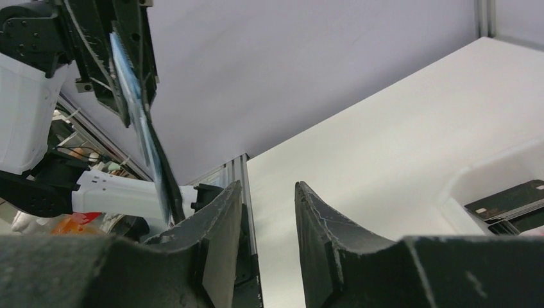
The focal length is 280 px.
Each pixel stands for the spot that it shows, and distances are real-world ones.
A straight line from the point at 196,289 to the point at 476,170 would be 438 mm long.
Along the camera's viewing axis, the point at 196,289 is 61 mm out.
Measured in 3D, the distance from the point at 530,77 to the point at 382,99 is 278 mm.
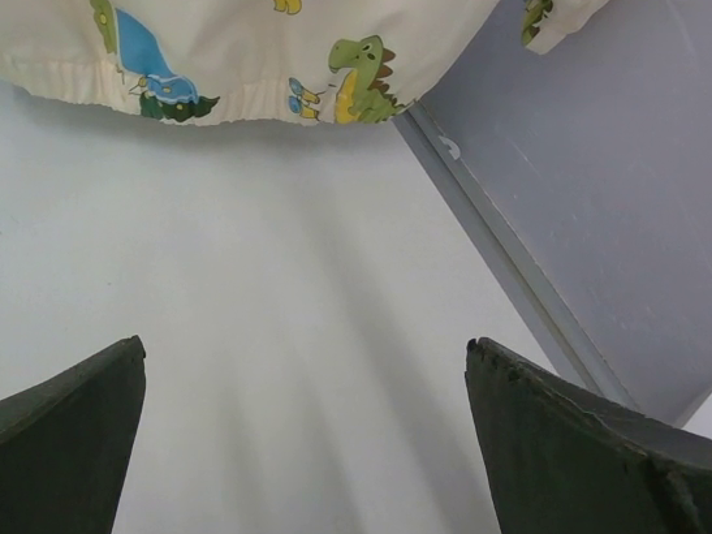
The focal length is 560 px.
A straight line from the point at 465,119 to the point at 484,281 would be 186 mm long.
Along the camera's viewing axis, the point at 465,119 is 469 mm out.
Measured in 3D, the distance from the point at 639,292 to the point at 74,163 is 344 mm.
